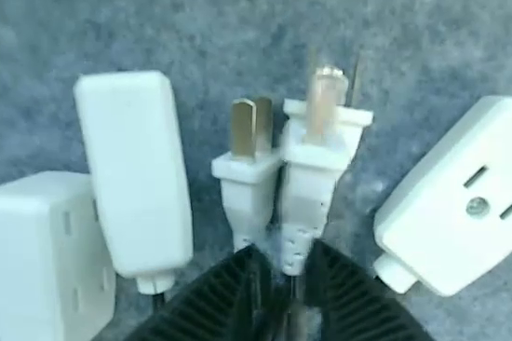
| camera range to the long white socket | 0.101m |
| length of the long white socket | 0.061m |
| width across the long white socket | 0.022m |
| viewer distance to the two-prong plug | 0.106m |
